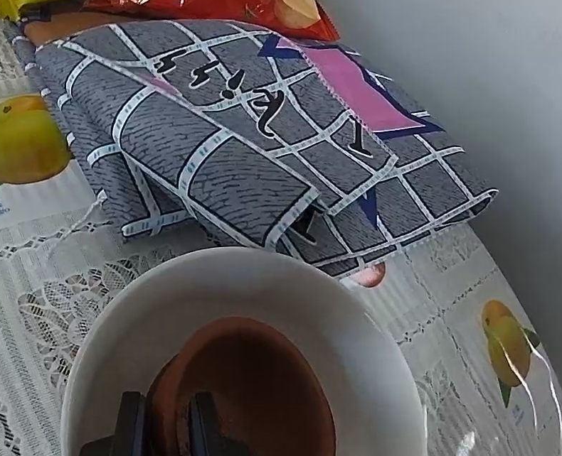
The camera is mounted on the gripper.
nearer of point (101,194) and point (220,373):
Point (220,373).
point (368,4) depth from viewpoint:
48.3 cm.
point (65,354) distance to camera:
15.4 cm.
